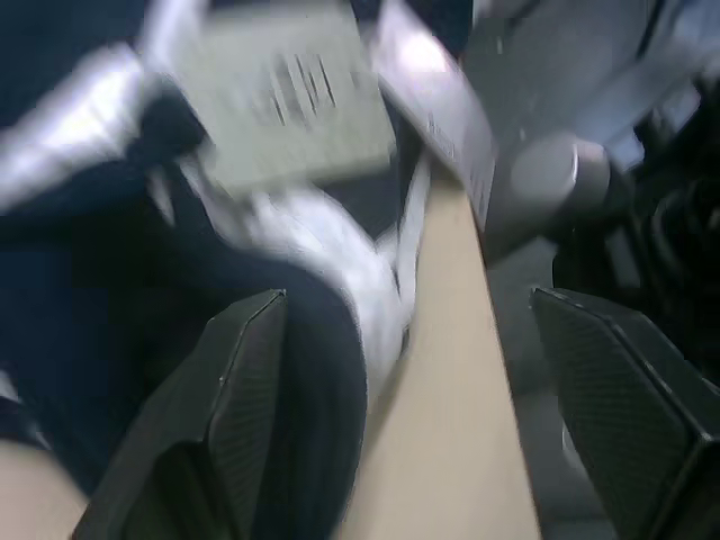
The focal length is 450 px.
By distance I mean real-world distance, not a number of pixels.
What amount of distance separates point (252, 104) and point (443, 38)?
0.135 metres

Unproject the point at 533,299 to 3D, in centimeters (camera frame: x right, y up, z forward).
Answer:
(4.1, -0.7, 10.6)

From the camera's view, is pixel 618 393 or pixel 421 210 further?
pixel 421 210

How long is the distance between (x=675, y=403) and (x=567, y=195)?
383 mm

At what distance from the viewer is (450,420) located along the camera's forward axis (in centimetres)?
18.4

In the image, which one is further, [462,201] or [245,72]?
[462,201]

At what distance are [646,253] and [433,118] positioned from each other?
0.257 metres

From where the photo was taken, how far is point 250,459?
0.070 metres

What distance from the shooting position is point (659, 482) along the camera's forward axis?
0.062 metres

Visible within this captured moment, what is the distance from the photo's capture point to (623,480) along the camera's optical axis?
0.069 metres

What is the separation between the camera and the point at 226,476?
0.061 m

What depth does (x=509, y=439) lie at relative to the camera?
18.3cm

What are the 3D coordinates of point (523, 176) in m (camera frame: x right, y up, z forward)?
(0.157, 0.092, 0.425)

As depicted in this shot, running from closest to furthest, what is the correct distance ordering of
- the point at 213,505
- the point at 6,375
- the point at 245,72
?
the point at 213,505 < the point at 6,375 < the point at 245,72

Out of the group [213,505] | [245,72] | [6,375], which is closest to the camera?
[213,505]

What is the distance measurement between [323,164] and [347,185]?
1.3cm

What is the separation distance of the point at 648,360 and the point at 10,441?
0.182m

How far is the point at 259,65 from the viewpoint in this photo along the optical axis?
171 millimetres

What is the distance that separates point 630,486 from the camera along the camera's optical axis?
2.66 inches

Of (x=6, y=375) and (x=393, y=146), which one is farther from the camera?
(x=393, y=146)

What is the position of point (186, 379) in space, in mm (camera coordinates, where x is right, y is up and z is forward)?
(-26, -16, 66)

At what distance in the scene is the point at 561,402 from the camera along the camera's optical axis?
0.089 m
